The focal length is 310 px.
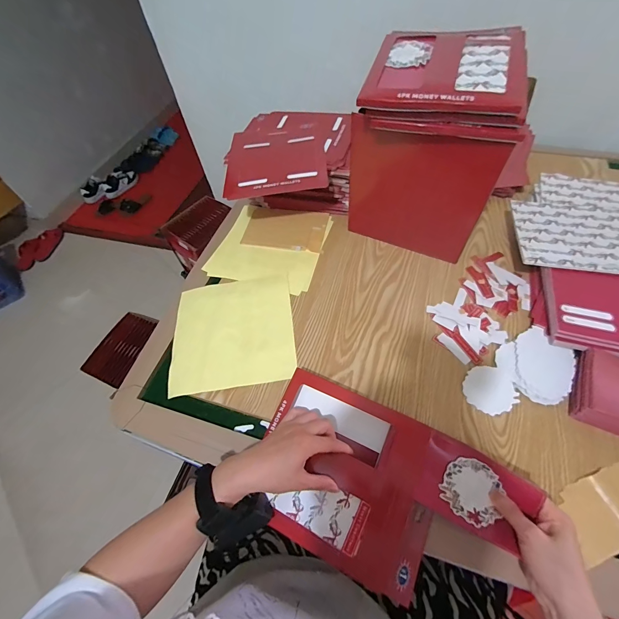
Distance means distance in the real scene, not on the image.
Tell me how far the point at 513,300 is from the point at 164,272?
1.299 m

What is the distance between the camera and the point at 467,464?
0.373 m

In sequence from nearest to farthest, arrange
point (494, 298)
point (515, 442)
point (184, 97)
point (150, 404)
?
point (515, 442) → point (150, 404) → point (494, 298) → point (184, 97)

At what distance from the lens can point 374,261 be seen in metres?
0.594

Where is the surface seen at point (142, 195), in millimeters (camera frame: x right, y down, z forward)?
(-835, -571, 1545)

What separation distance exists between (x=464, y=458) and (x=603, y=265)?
371 millimetres

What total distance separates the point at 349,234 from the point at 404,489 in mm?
450

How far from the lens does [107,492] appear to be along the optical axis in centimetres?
99.2

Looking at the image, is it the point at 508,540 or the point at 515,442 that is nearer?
the point at 508,540

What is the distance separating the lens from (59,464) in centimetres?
97.0

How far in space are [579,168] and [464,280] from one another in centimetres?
42.5

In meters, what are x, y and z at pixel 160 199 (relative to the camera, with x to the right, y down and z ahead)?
(-0.759, -0.562, 1.575)

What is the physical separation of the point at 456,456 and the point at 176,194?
168.0cm

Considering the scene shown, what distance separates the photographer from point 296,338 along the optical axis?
0.512m

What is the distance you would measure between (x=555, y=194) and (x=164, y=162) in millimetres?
1730

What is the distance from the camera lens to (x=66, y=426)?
1013 millimetres

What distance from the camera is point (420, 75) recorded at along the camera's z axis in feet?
1.272

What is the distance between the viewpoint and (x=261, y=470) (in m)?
0.347

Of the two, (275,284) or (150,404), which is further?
(275,284)

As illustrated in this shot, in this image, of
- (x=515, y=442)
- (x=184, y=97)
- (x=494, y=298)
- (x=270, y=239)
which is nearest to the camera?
(x=515, y=442)

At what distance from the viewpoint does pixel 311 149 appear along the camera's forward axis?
60.8cm

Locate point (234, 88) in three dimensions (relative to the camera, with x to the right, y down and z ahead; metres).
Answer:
(-0.213, -0.632, 0.874)

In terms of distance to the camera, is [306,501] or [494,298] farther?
[494,298]
